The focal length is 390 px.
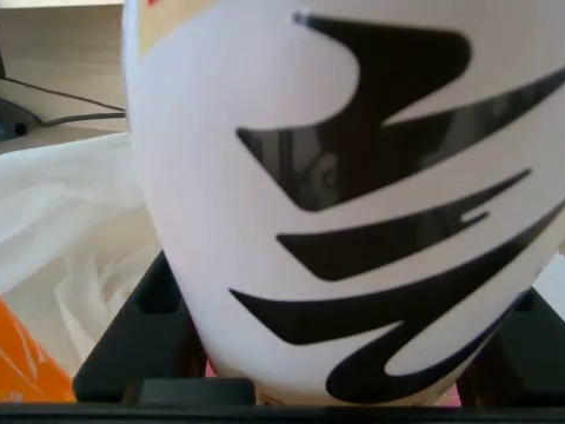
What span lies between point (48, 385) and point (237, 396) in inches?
4.08

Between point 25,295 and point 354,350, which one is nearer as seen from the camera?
point 354,350

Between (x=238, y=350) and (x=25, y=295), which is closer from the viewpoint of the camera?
(x=238, y=350)

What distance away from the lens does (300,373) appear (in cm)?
6.8

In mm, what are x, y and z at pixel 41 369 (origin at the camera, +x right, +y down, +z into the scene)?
(-79, 52, 132)

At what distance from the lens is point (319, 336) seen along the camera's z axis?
0.203 feet

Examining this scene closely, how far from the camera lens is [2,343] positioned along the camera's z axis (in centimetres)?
11.6

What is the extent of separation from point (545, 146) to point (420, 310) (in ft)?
0.093

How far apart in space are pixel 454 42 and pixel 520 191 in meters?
0.022

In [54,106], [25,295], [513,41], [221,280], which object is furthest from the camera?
[54,106]

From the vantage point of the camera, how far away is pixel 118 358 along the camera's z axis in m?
0.072

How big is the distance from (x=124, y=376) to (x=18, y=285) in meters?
0.171

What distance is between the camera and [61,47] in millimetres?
481

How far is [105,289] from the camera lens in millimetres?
222

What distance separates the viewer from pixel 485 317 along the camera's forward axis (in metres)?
0.064

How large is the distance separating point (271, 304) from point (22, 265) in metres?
0.197

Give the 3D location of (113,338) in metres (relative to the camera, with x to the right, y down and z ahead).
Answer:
(-0.032, 0.024, 0.076)

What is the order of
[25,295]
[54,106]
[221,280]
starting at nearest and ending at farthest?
[221,280] → [25,295] → [54,106]

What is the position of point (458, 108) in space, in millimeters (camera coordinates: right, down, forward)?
(20, -12, 44)

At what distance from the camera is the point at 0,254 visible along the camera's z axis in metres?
0.202

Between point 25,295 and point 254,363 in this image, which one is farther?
point 25,295

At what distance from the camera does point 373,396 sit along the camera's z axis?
71 mm

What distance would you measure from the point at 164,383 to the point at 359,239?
40 mm
